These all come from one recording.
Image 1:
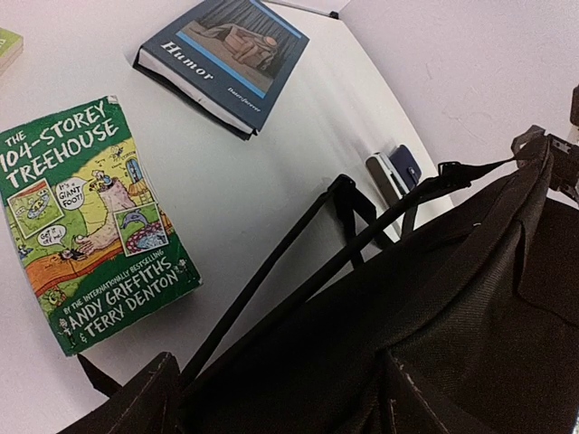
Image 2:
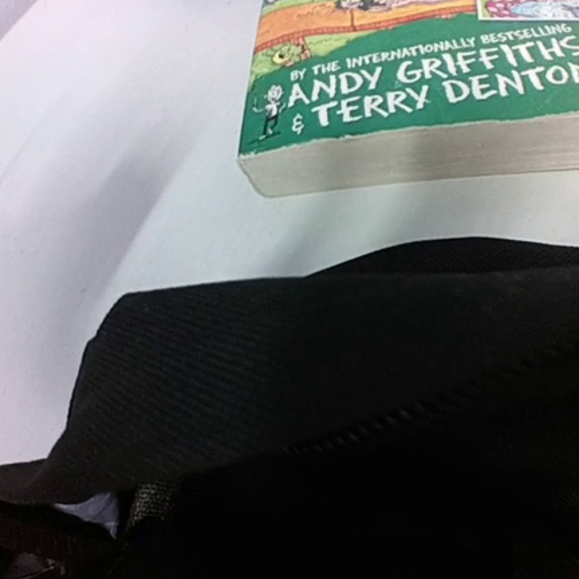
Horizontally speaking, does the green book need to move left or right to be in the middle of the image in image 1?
right
